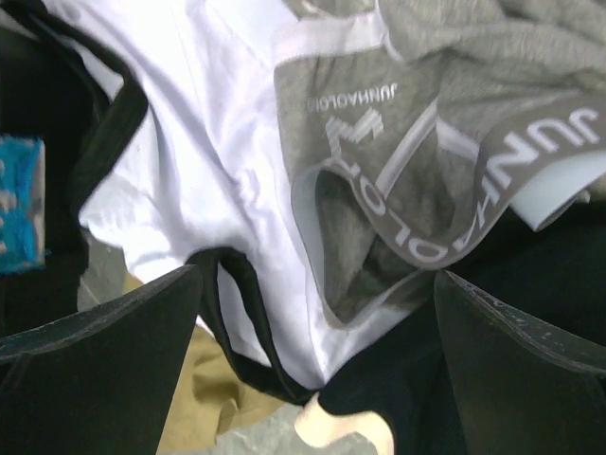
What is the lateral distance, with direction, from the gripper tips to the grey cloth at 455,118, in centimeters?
Right: 6.3 cm
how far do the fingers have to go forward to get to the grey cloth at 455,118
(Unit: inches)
About 3.2 in
